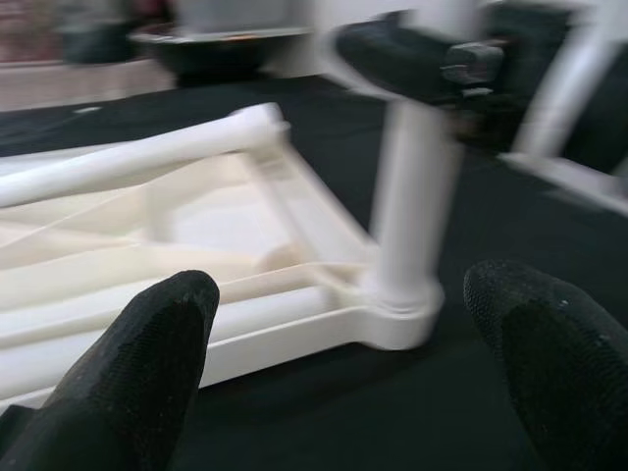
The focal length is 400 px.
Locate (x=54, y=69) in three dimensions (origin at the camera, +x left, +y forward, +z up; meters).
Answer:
(0.619, 0.944, 0.400)

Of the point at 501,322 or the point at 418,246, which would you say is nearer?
the point at 501,322

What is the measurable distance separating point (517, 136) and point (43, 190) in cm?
40.6

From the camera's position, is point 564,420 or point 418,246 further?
point 418,246

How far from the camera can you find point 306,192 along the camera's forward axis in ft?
1.327

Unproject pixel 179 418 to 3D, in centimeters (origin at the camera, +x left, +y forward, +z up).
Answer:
(2.6, 7.5, -3.4)

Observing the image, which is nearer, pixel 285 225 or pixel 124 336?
pixel 124 336

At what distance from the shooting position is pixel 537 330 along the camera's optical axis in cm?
7.3

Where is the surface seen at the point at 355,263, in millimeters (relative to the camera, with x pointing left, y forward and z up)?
(-27, 270, -18)

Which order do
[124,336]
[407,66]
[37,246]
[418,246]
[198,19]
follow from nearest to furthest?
[124,336] < [407,66] < [418,246] < [37,246] < [198,19]

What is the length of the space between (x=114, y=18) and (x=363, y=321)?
104.1 centimetres

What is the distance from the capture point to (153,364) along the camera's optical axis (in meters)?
0.067

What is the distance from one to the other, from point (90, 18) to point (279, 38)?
460 millimetres

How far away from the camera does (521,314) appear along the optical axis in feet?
0.253

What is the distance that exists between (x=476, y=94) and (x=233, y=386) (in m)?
0.193

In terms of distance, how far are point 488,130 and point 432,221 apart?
7.7cm

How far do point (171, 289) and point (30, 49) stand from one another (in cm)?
114.6

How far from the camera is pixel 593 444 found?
0.206 ft

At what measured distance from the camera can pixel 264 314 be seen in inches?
9.77

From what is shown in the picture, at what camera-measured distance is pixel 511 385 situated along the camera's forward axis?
82 mm

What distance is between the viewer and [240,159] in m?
0.430

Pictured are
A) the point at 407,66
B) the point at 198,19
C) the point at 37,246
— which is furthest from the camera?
the point at 198,19

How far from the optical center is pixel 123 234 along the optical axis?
1.107 ft
